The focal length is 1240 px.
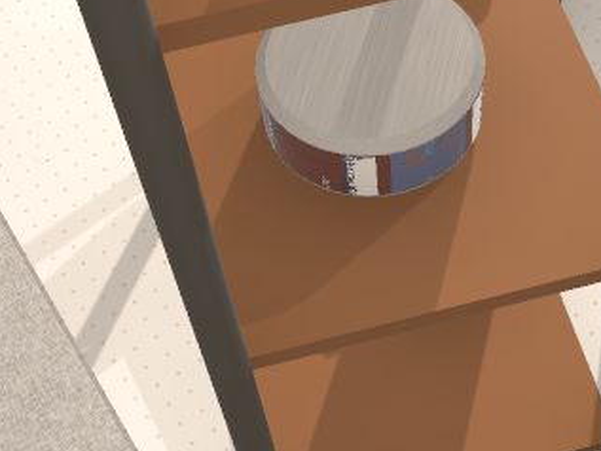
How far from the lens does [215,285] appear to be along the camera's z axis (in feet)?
1.227

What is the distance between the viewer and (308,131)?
43.9cm

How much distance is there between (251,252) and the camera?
0.454 meters

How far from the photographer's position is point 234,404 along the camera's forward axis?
443mm

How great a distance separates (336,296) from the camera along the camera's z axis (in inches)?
17.38

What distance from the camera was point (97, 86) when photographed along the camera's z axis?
0.740m

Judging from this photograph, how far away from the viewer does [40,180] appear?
27.83 inches

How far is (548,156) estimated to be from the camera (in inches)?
18.29

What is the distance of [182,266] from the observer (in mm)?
360

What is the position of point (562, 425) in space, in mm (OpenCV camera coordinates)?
(124, 95, 591)
